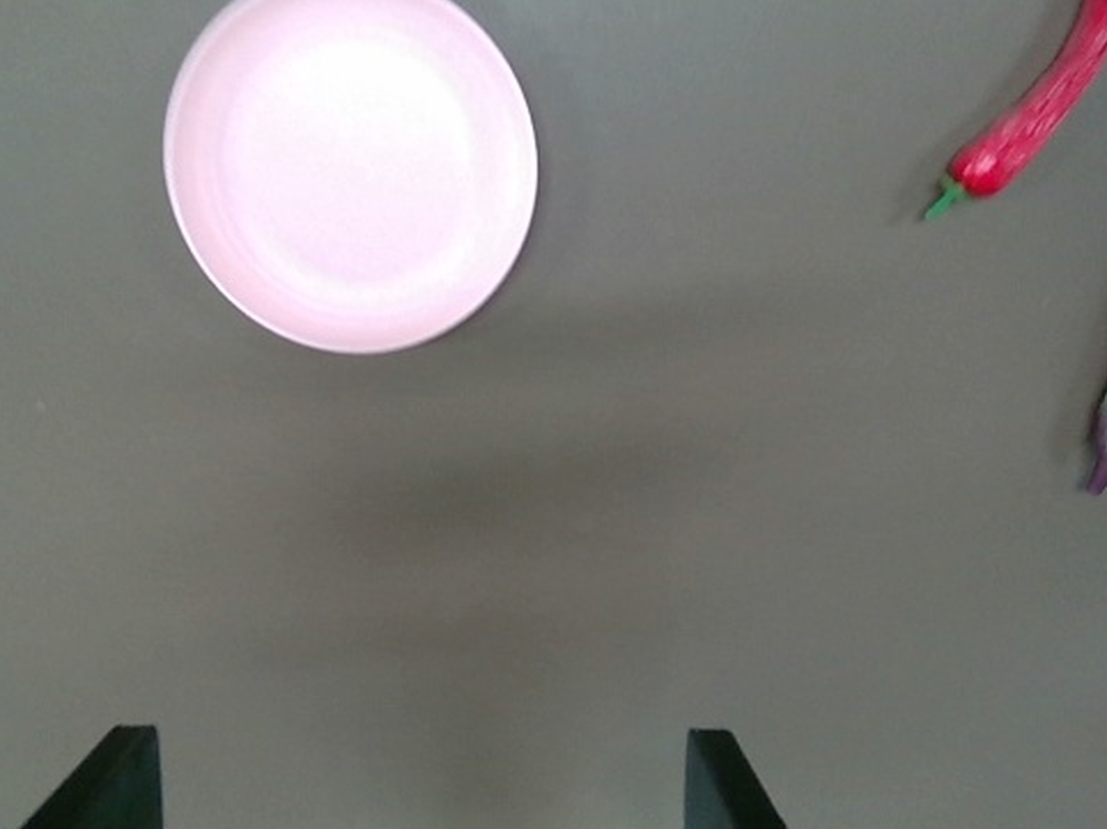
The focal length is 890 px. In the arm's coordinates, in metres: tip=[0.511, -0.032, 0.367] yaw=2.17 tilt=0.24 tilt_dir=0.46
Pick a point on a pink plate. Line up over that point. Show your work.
Pink plate: at (350, 143)
Where the gripper would land: (486, 313)
Gap right in the picture ≈ -0.072 m
Gap up in the picture ≈ 0.096 m
Picture right, in the arm's axes = (cos(yaw), sin(yaw)) = (cos(2.17), sin(2.17)) = (-0.564, 0.826)
Picture up, in the arm's axes = (-sin(yaw), cos(yaw)) = (-0.826, -0.564)
Move = gap right · picture right + gap up · picture up = -0.072 · (-0.564, 0.826) + 0.096 · (-0.826, -0.564) = (-0.039, -0.114) m
Target = tip + move = (0.511, -0.032) + (-0.039, -0.114) = (0.472, -0.146) m
Distance to move = √((-0.039)² + (-0.114)²) = 0.120 m
Lined up before moving (within 0.02 m)? 0.120 ≥ 0.02, so no
